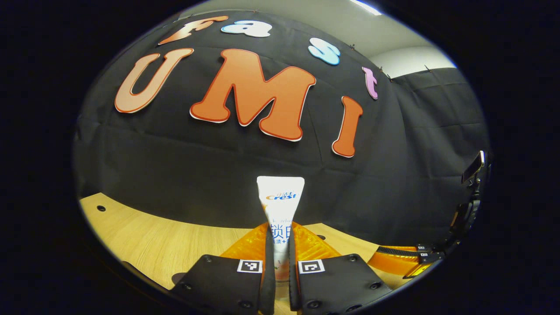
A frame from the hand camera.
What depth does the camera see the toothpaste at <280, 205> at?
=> 11.5 cm
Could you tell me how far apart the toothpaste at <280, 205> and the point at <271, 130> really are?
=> 36.5 cm
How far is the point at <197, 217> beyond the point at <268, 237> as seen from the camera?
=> 29.1 cm
